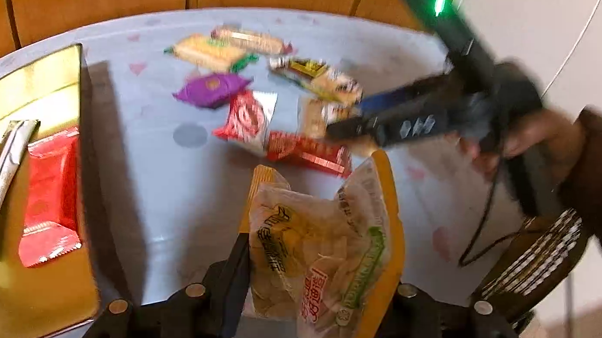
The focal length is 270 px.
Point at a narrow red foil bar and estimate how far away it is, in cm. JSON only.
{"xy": [295, 148], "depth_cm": 22.5}
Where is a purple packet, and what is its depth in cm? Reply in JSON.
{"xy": [213, 90], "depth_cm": 23.2}
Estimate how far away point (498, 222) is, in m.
0.268
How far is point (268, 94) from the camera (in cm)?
26.9
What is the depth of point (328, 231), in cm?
10.0
